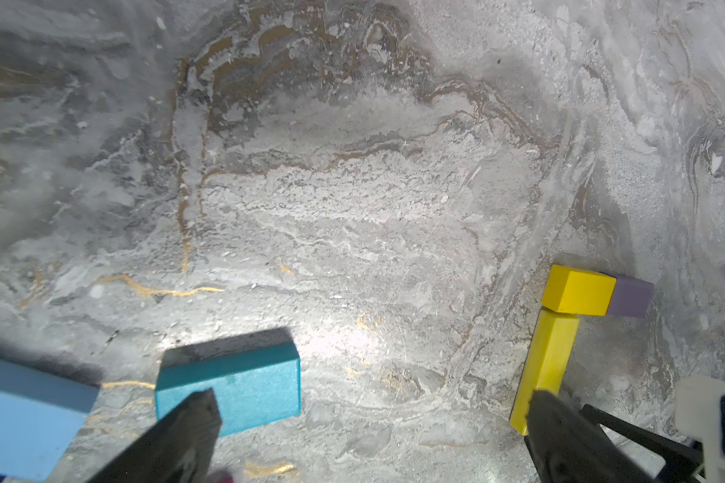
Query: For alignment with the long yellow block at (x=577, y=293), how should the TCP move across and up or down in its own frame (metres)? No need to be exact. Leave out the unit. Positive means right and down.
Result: (0.15, 0.06)
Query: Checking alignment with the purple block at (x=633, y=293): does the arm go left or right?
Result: right
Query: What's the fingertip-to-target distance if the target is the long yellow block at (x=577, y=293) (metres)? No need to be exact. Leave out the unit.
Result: 0.21
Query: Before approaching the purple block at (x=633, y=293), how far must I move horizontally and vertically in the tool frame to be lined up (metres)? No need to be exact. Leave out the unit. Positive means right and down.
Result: (0.21, 0.08)
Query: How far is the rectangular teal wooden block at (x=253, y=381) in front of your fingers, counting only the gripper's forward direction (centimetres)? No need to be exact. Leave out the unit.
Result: 4
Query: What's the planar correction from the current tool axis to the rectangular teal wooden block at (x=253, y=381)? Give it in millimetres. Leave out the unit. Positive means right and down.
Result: (-54, 38)
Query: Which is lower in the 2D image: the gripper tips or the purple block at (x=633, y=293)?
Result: the gripper tips
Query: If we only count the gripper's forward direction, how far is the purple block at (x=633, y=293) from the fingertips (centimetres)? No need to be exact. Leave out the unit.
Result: 16
